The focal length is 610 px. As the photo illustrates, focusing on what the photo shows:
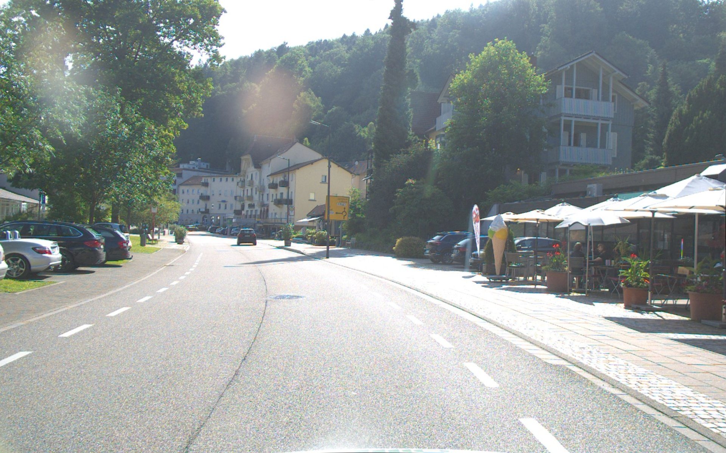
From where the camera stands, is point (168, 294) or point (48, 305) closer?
point (48, 305)

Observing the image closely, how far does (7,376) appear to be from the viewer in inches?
240

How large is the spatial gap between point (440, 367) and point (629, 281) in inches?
330

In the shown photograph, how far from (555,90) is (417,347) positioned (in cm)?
4004

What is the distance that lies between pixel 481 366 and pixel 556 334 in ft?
9.00

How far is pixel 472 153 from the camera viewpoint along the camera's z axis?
40.3 m

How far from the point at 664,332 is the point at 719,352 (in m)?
1.54

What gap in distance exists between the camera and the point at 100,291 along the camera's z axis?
14.5m

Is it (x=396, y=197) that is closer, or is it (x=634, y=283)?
(x=634, y=283)

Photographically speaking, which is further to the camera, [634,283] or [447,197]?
[447,197]

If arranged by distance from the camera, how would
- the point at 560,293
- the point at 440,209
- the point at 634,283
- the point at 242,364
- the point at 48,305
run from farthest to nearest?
1. the point at 440,209
2. the point at 560,293
3. the point at 634,283
4. the point at 48,305
5. the point at 242,364

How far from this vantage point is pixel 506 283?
18.2 m

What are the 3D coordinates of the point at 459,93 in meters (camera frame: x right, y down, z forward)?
(6.26, -8.54, 42.23)

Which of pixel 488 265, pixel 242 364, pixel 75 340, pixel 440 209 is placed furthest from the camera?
pixel 440 209

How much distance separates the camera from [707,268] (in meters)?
11.2

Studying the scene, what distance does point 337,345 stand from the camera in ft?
26.1

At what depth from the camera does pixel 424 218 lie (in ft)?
132

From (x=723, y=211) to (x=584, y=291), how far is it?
496 centimetres

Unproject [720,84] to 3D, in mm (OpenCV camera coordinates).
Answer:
(22349, -8397, 38756)

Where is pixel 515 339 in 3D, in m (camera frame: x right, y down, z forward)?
(2.03, 1.54, 8.46)

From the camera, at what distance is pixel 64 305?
11.7 m

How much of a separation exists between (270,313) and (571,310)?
5.91 m

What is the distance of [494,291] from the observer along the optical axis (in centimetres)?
1560
